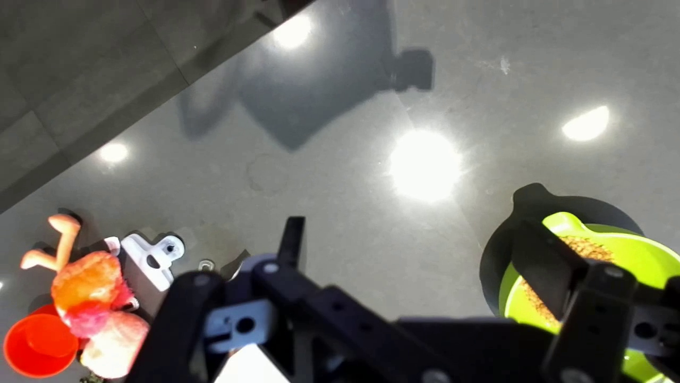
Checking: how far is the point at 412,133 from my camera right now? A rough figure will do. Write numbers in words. four hundred sixty-five millimetres
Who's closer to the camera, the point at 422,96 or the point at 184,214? the point at 422,96
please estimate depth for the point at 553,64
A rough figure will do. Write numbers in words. four hundred twenty-nine millimetres
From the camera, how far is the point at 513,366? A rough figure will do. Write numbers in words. eighty-two millimetres
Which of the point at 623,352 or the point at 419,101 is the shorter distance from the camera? the point at 623,352
